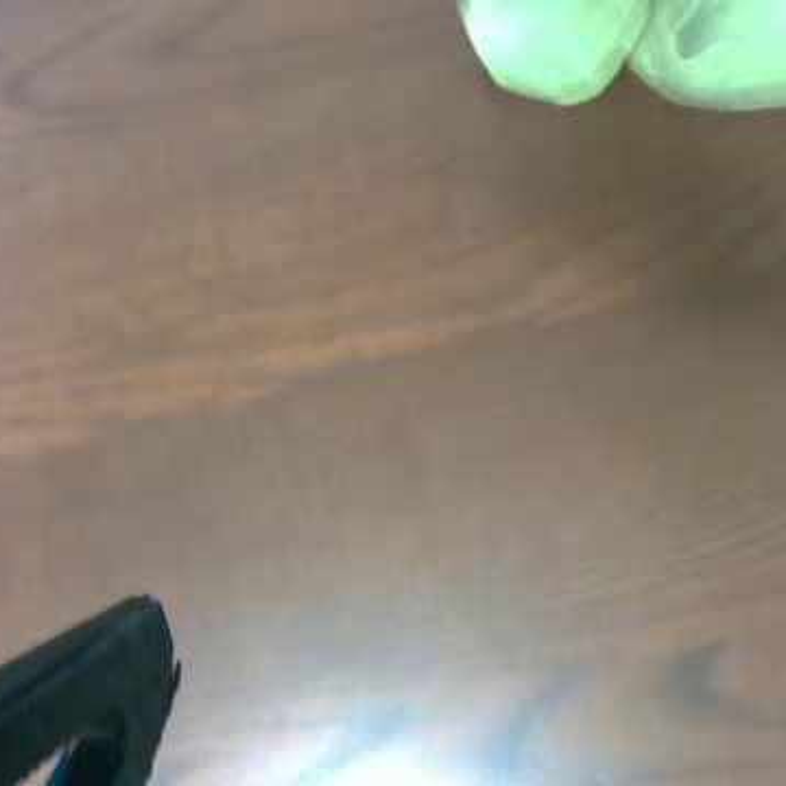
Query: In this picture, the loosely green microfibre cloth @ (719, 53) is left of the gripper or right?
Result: right
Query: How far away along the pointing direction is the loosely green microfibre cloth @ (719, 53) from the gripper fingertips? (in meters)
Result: 0.365
